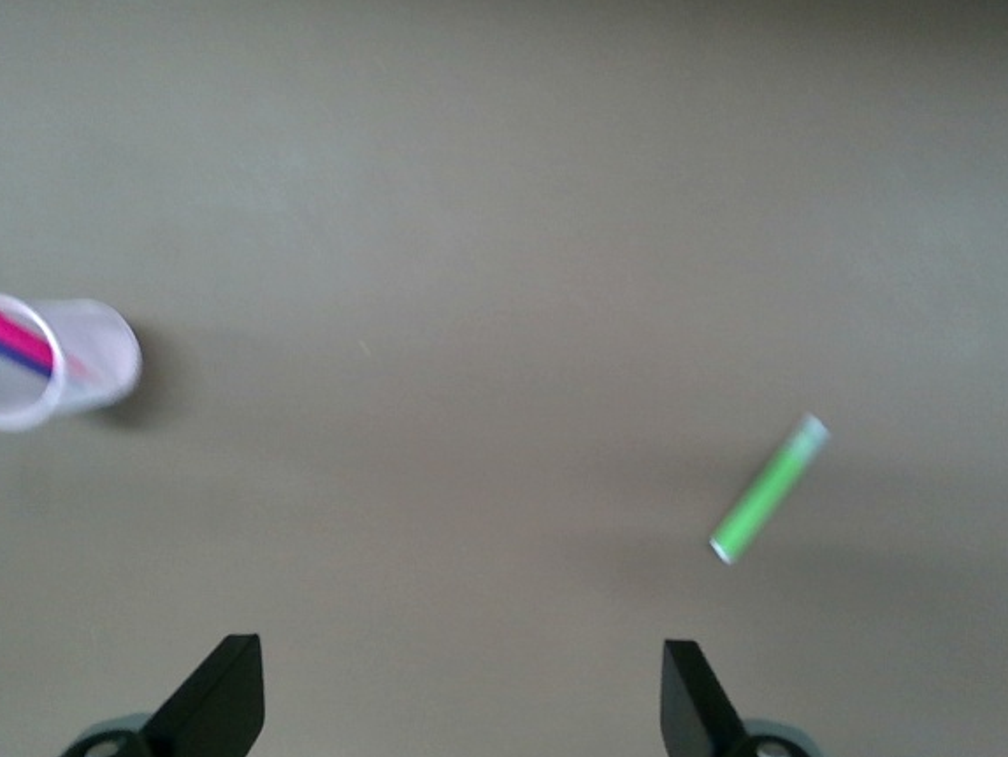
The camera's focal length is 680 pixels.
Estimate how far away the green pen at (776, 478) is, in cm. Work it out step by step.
Actual size ~ 13.6 cm
Opposite edges: (718, 555), (821, 421)
Size in the image = sqrt((821 - 718)**2 + (555 - 421)**2) = 169 px
Depth = focal length * actual size / size in the image = 680 * 13.6 / 169 = 54.7 cm
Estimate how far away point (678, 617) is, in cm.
57.7
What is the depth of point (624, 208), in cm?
52.4
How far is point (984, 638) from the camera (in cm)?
56.6
